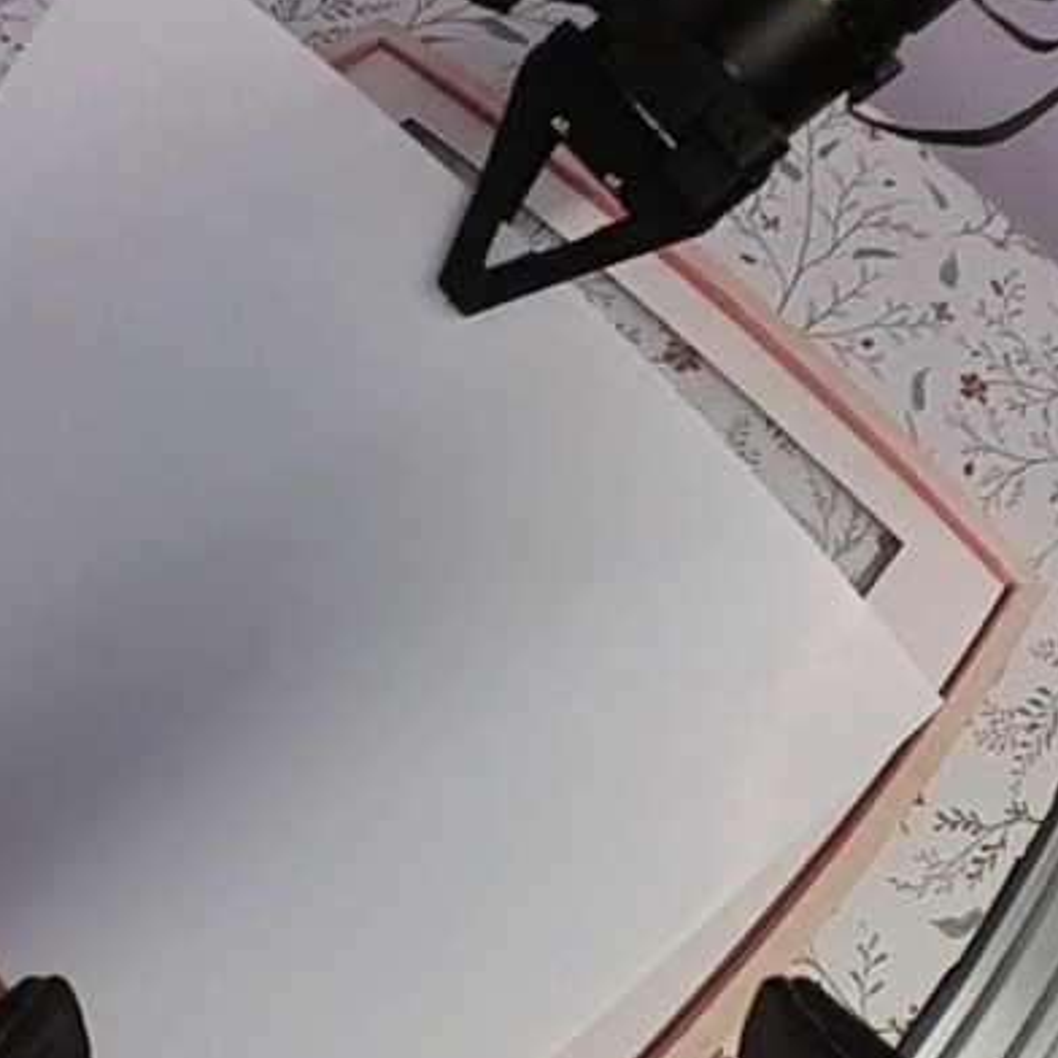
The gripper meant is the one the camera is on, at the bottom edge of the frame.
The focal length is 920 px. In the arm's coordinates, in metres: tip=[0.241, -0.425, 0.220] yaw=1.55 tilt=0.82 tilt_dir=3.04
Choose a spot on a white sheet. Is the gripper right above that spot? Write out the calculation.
White sheet: pixel (317, 651)
Where the gripper would land: (363, 959)
Error right in the picture ≈ -0.016 m
Error up in the picture ≈ 0.090 m
Picture right, in the arm's axes = (cos(yaw), sin(yaw)) = (cos(1.55), sin(1.55)) = (0.021, 1.000)
Picture up, in the arm's axes = (-sin(yaw), cos(yaw)) = (-1.000, 0.021)
Move = error right * picture right + error up * picture up = -0.016 * (0.021, 1.000) + 0.090 * (-1.000, 0.021) = (-0.090, -0.014) m
Goal = tip + move = (0.241, -0.425) + (-0.090, -0.014) = (0.151, -0.439) m
Length of the move = sqrt((-0.090)^2 + (-0.014)^2) = 0.091 m
Lined up (within 0.02 m)? 0.091 >= 0.02, so no
